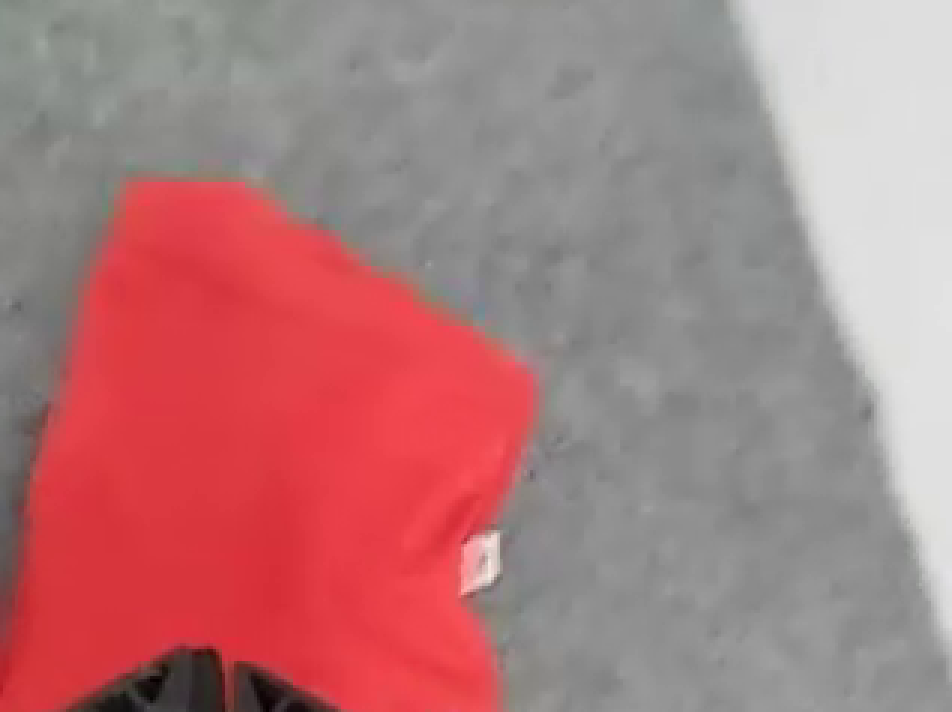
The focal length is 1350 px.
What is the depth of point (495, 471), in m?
0.372
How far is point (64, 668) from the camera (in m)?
0.325
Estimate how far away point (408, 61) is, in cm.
47.7
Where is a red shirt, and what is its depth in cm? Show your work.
Position in the image: (264, 471)
Edge pixels: (37, 456), (498, 508)
Span in pixels = √((498 − 37)² + (508 − 456)²) = 464 px
Physical span ≈ 12.6 cm
Depth = focal length × physical span ÷ span in pixels = 1350 × 12.6 ÷ 464 = 36.7 cm
